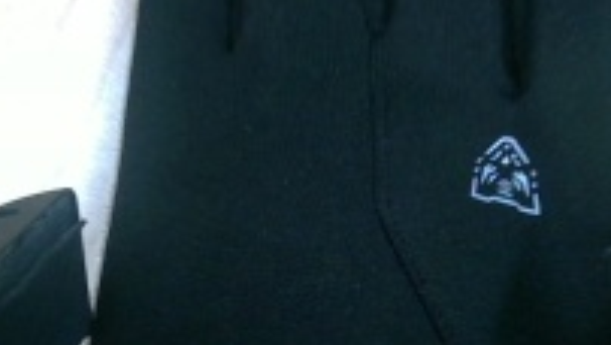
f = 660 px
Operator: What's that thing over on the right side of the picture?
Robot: A small pale triangular emblem
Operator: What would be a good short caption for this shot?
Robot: Close-up of dark fabric with an emblem
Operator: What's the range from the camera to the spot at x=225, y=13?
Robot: 0.14 m.
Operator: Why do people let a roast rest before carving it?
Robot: Resting lets the meat hold on to more of its juices when it's cut.
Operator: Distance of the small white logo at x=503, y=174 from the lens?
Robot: 0.12 m.
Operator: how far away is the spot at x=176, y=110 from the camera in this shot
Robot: 0.13 m.
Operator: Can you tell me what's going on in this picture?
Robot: A piece of dark fabric with visible seams and a small pale emblem fills most of the view, with a bright white area along the left side.
